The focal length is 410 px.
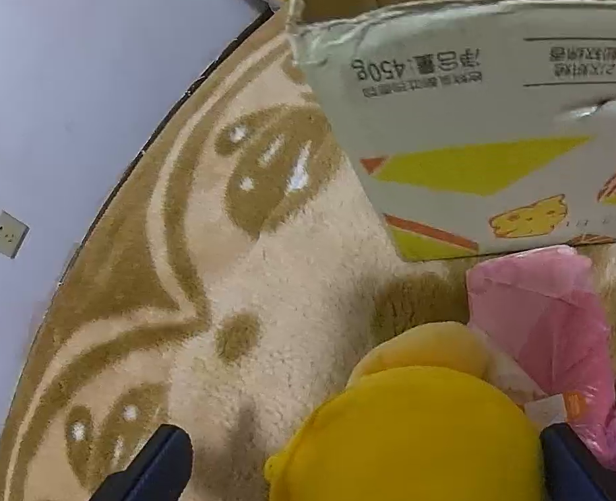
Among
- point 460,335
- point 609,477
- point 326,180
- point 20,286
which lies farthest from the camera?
point 20,286

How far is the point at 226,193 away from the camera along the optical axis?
243mm

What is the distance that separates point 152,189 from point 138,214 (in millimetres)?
21

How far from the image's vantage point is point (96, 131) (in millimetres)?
918

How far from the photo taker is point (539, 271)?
12.4 centimetres

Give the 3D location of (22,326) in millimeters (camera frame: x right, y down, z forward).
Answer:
(-759, 161, 864)

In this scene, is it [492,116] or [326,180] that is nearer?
[492,116]

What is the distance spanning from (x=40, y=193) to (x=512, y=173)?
103.9 centimetres

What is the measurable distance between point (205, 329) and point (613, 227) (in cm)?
18.8

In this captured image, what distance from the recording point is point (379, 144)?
3.92 inches

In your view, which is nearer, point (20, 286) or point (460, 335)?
point (460, 335)

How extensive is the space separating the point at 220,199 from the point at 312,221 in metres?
0.073

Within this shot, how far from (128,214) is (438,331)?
24.4 centimetres

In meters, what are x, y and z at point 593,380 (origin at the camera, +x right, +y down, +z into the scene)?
(0.088, 0.038, 0.098)

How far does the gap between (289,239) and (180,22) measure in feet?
3.500

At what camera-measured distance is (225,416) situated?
6.27 inches

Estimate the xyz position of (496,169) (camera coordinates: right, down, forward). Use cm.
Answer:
(5.1, -2.4, 10.3)

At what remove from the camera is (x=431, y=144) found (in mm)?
97

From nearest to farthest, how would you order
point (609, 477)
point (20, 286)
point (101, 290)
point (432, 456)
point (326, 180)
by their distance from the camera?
point (609, 477) → point (432, 456) → point (326, 180) → point (101, 290) → point (20, 286)

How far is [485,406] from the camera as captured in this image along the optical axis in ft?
0.298

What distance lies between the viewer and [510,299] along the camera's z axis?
12.6cm

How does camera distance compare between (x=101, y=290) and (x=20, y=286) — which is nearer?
(x=101, y=290)

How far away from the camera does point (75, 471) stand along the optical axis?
0.638ft
